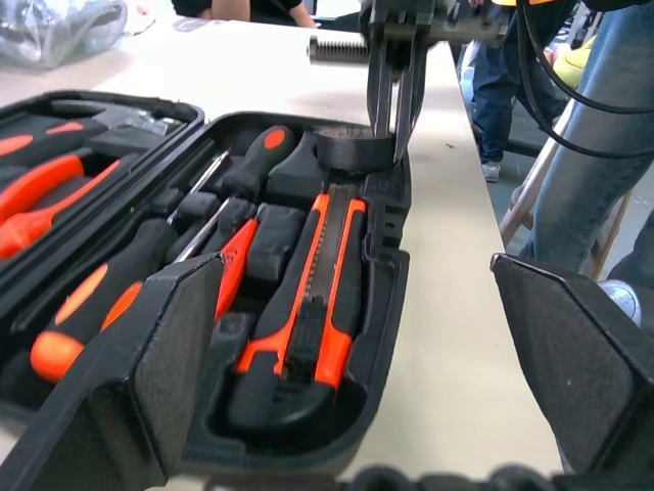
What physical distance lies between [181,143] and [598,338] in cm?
25.2

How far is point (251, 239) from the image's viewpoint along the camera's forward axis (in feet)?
0.642

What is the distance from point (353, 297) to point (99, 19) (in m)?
0.512

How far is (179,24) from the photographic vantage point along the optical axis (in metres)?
0.642

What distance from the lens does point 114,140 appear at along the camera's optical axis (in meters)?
0.258

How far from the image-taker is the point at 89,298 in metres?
0.150

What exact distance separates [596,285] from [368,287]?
3.95 inches

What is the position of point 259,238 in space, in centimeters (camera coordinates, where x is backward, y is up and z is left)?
(-19.1, 0.3, 3.2)

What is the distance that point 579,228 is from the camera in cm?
78.6

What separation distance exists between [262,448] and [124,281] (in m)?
0.088

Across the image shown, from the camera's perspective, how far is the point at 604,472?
63mm

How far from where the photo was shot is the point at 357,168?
242mm

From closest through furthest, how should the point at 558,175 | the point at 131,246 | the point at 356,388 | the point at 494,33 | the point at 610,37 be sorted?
1. the point at 356,388
2. the point at 131,246
3. the point at 494,33
4. the point at 610,37
5. the point at 558,175

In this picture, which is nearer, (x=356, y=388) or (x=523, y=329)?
(x=523, y=329)

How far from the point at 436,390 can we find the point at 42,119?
1.073 ft

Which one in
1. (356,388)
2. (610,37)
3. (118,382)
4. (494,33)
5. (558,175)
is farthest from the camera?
(558,175)

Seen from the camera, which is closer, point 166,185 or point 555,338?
point 555,338

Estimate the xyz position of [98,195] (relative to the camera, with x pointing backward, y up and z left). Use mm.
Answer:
(-198, 25, 114)

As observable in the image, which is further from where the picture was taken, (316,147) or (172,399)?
(316,147)

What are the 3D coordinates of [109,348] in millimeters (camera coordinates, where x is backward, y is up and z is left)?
(-61, -16, 33)

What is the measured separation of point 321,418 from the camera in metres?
0.125

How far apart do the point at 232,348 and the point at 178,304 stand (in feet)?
0.241

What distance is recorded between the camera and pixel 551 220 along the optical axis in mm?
810
